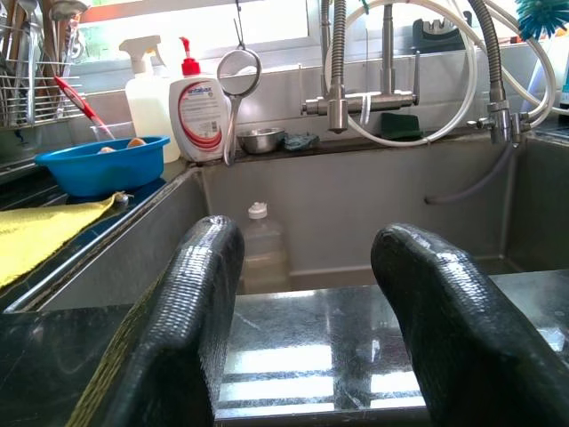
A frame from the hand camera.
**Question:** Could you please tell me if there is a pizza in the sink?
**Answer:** No, there is no pizza in the sink.

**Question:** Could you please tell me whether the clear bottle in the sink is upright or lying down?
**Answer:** Upright

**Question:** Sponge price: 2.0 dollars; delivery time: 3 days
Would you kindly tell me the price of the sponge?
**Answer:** The sponge costs 2.0 dollars.

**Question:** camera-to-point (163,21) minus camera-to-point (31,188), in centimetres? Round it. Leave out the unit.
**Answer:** 9

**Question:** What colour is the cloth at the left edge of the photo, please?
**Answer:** Yellow

